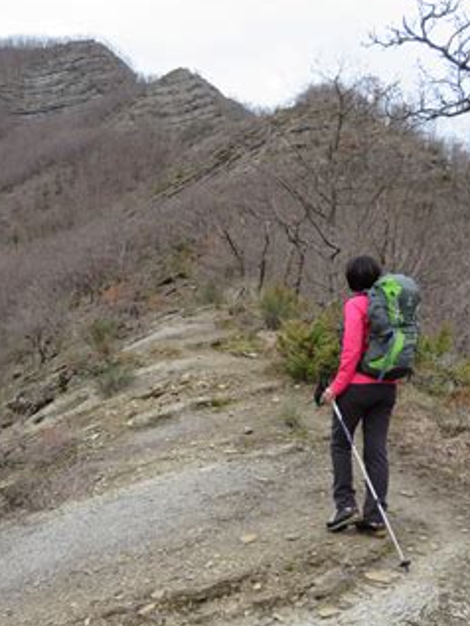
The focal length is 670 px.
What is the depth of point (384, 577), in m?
3.951
